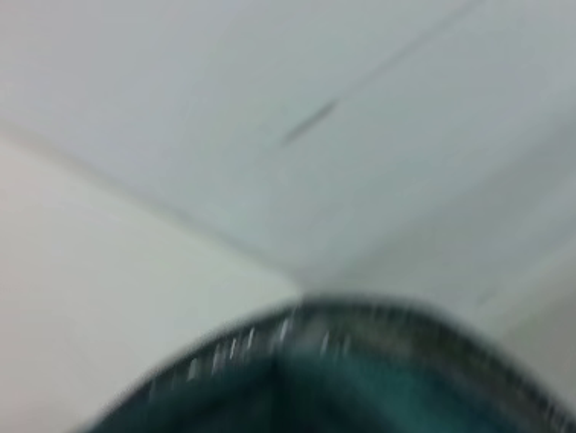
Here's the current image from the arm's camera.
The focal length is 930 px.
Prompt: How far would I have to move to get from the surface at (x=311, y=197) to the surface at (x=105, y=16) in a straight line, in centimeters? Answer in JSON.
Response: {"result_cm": 33.2}

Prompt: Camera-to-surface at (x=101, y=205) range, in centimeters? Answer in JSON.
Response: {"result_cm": 56.3}

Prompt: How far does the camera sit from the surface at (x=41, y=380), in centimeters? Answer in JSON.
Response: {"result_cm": 39.3}

